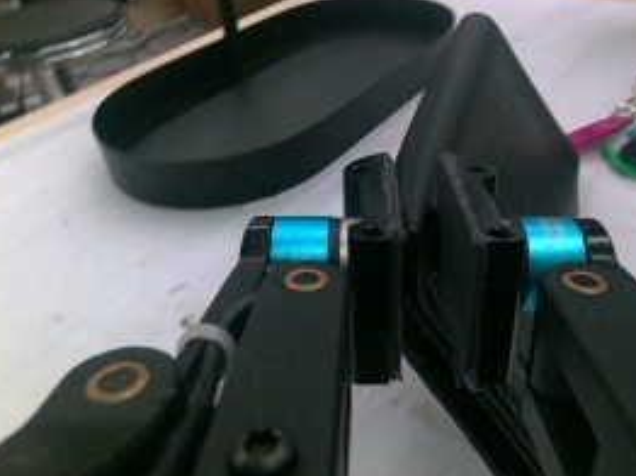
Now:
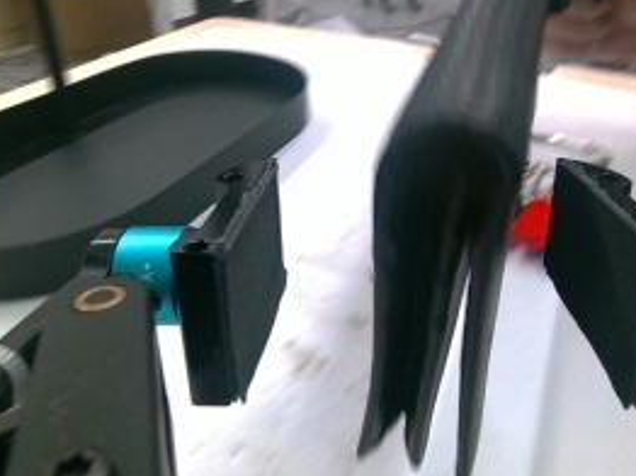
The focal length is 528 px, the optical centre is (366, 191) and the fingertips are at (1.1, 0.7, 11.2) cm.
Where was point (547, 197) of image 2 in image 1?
out of view
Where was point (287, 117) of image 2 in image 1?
[436, 53]
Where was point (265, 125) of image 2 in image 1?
[412, 62]
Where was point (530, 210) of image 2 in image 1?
out of view
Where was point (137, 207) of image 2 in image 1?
[299, 134]
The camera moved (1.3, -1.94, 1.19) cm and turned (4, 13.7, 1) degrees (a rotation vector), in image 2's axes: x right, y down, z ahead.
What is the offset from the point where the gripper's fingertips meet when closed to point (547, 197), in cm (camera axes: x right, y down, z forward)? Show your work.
Match in image 1: out of view, so can't triangulate
Depth ≈ 30.1 cm
Right of the camera = (x - centre x) * depth / focal length = (547 - 366) * 30.1 / 528 = 10.3 cm
Down from the camera = (y - centre y) * depth / focal length = (197 - 191) * 30.1 / 528 = 0.3 cm
From the fingertips = (right, down, depth) - fingertips = (10.3, 0.3, 30.1) - (1.1, 0.7, 11.2) = (9.2, -0.4, 18.9) cm
Would closing now pinch that exact spot? no
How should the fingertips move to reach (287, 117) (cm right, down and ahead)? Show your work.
Match in image 1: (436, 53)
Lens distortion: small
With the camera's turn undone = (436, 53) rotated by (-4, -13.7, -1) degrees = (307, 92)
Shift in y = 92 - 117 = -25 px
Pixels from centre = 92 - 191 = -99 px
Depth = (focal length * move down - pixels from centre * move ahead) / shift = (528 * (-1.94) - (-99) * 1.19) / (-25) = (-1024.32 - (-117.81)) / (-25) = -906.51 / (-25) = 36.3 cm
Right of the camera = (x - centre x) * depth / focal length = (287 - 366) * 36.3 / 528 = -5.4 cm
Down from the camera = (y - centre y) * depth / focal length = (117 - 191) * 36.3 / 528 = -5.1 cm
From the fingertips = (right, down, depth) - fingertips = (-5.4, -5.1, 36.3) - (1.1, 0.7, 11.2) = (-6.5, -5.8, 25.1) cm
Would closing now pinch that exact spot? no
